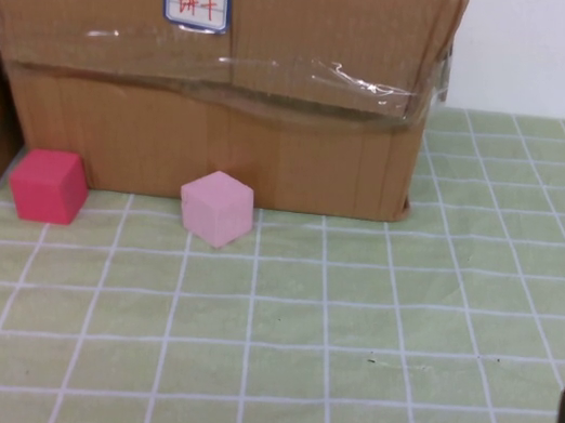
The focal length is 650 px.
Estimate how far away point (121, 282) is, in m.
0.441
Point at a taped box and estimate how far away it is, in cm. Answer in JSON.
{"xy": [294, 90], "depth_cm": 44.4}
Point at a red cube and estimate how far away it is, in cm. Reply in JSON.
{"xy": [49, 187], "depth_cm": 45.4}
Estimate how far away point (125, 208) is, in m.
0.500
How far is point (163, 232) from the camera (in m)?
0.485
